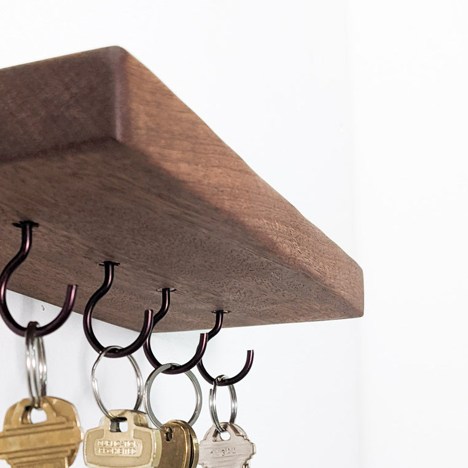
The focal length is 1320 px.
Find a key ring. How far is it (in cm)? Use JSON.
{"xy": [35, 365], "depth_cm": 32.4}
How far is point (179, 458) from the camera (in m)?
0.393
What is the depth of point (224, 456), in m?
0.442
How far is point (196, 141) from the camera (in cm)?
28.8
